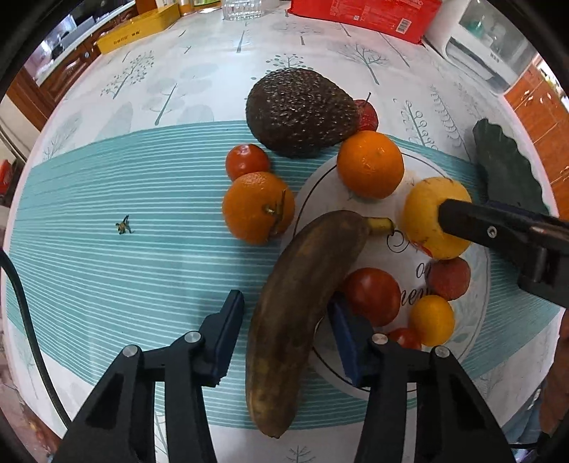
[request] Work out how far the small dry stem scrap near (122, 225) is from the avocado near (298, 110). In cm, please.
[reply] 14.5 cm
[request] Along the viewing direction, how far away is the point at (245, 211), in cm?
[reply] 10.5 cm
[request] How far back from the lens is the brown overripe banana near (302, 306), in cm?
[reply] 9.7 cm
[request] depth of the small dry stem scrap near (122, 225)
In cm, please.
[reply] 13.2 cm
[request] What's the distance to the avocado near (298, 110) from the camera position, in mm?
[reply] 105 mm
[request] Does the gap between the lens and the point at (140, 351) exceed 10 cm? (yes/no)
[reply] No
